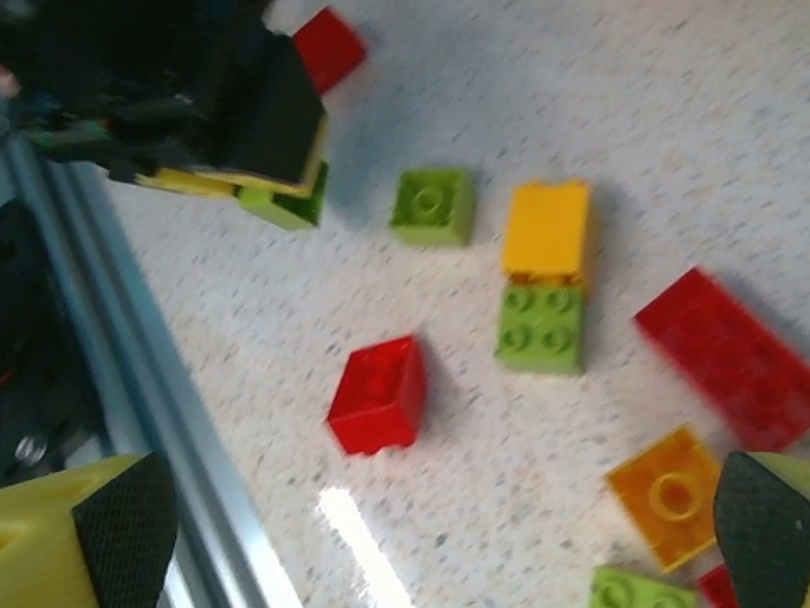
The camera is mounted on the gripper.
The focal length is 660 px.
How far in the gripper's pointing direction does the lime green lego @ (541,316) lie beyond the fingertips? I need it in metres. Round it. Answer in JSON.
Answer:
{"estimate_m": 0.15}
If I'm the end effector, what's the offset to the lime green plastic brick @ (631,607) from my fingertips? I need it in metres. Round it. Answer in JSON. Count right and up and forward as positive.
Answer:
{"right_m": 0.06, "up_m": -0.12, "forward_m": 0.07}
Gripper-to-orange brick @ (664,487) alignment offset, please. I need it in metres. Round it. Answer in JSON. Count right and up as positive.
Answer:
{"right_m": 0.07, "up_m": -0.08}
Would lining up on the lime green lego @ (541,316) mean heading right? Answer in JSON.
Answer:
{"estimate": true}
